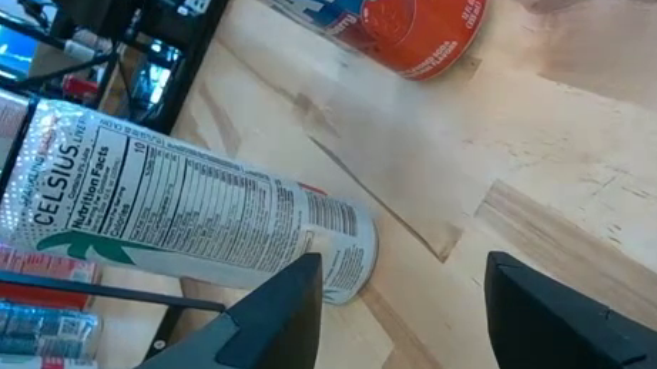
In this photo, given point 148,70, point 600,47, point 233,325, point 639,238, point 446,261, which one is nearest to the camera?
point 233,325

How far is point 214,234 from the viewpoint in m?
0.191

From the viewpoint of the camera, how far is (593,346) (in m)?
0.059

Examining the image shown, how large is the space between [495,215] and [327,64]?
0.207 metres

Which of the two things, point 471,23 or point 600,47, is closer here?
point 600,47

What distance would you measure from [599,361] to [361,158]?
227 millimetres

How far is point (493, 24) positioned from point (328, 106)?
0.139 metres

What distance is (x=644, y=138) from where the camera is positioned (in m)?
0.146

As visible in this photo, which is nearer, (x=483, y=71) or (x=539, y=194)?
(x=539, y=194)

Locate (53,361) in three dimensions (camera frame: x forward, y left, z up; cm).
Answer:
(46.6, 26.7, -17.3)

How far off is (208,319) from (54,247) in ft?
0.662

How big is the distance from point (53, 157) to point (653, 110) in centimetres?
20.1

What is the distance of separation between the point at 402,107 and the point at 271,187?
0.315ft

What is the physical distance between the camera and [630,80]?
0.510 ft

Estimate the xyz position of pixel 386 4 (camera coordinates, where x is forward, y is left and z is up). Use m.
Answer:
(0.198, -0.025, 0.076)

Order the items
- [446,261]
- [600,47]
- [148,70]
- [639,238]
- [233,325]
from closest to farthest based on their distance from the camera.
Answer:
[233,325]
[639,238]
[600,47]
[446,261]
[148,70]

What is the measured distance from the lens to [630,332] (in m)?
0.062

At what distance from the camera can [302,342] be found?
86 millimetres

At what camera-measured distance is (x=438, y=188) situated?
21.9cm

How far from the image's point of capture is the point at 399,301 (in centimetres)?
21.8

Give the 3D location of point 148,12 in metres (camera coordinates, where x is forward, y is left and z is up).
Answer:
(0.643, 0.236, 0.228)

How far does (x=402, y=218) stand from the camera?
23.4cm

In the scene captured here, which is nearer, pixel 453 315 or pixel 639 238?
pixel 639 238
